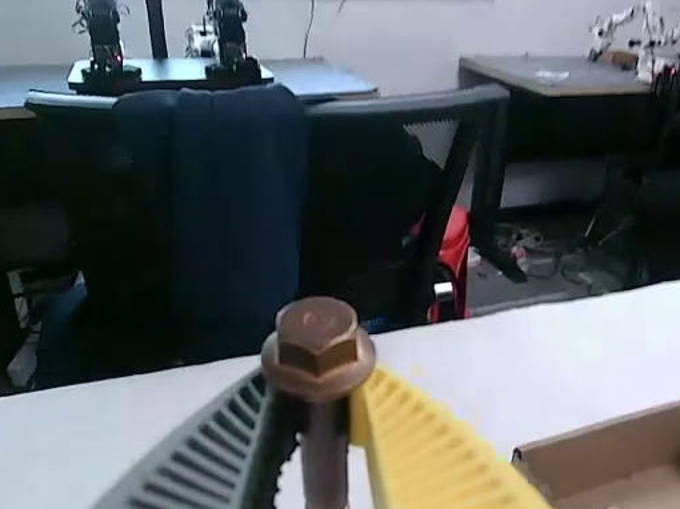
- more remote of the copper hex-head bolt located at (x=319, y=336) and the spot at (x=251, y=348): the spot at (x=251, y=348)
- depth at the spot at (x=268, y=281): 50.2 centimetres
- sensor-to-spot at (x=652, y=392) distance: 45.8 centimetres
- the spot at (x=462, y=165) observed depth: 68.2 centimetres
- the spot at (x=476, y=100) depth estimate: 61.9 centimetres
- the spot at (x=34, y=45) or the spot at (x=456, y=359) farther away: the spot at (x=34, y=45)
